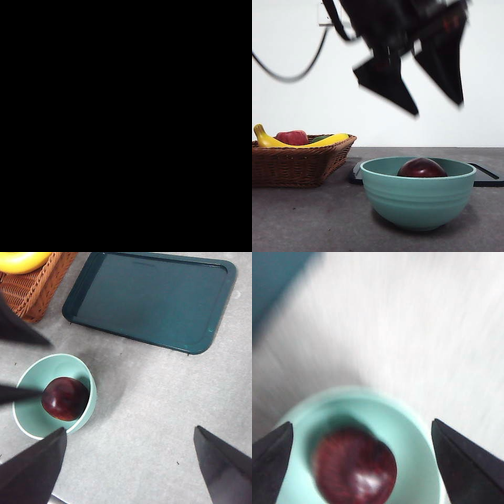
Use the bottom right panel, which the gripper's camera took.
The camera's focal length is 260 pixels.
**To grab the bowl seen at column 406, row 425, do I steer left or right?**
Right, no doubt.

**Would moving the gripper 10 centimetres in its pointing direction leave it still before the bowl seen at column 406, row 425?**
No

